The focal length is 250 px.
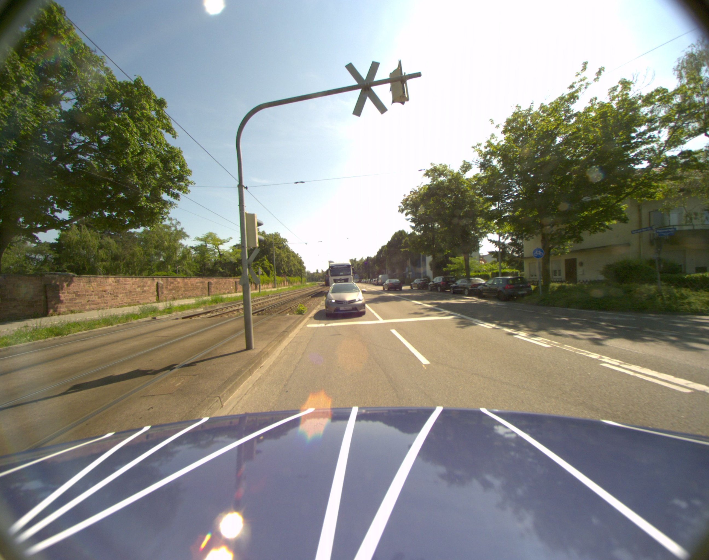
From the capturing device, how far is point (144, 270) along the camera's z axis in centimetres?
4517

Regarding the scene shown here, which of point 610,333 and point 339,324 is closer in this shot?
point 610,333

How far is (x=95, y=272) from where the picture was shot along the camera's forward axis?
141 feet

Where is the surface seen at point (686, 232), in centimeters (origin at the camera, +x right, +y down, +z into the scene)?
(2034, -307, 1530)

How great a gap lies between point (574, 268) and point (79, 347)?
30.5 metres

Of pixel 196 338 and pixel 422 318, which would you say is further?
pixel 422 318

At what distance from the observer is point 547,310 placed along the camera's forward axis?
11439 millimetres

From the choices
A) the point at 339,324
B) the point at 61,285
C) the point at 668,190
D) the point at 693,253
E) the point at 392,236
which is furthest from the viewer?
the point at 392,236

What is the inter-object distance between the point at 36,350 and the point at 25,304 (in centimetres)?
791

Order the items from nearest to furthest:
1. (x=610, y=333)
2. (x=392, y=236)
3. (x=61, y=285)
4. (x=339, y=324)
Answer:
(x=610, y=333), (x=339, y=324), (x=61, y=285), (x=392, y=236)

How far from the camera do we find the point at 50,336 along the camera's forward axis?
24.9ft

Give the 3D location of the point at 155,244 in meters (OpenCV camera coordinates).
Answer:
(-33.80, -6.38, 42.05)

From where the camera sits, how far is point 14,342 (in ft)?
22.0

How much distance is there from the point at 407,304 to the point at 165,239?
45.4 m

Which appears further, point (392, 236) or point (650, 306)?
point (392, 236)

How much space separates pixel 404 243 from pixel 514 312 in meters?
51.3

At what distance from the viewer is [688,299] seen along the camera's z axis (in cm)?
969

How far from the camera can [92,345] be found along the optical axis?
273 inches

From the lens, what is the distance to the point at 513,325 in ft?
25.6

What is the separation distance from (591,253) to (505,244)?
2555cm

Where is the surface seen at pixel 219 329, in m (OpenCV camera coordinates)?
(-4.70, 1.62, 8.59)

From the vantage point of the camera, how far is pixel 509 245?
44.2 m

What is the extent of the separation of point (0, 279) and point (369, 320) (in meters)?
15.4
